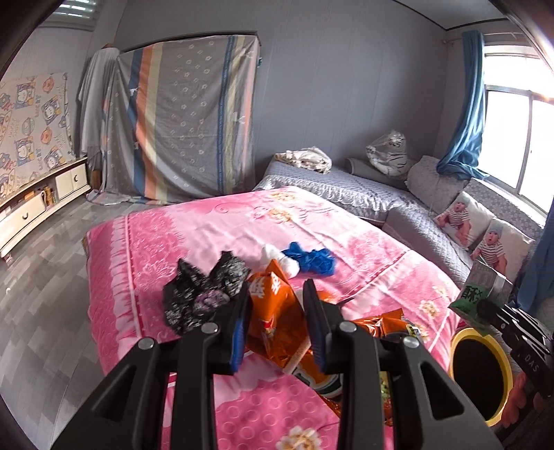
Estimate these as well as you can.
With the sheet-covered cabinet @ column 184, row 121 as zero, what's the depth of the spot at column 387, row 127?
Approximately 43 cm.
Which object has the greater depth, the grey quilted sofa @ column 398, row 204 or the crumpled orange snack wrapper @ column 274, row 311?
The grey quilted sofa.
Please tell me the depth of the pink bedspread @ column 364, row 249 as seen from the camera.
Approximately 51 cm.
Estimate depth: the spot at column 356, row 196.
Approximately 142 cm.
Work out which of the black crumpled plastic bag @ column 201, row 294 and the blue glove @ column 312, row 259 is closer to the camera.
The black crumpled plastic bag.
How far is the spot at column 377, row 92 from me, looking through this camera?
Approximately 178 cm.
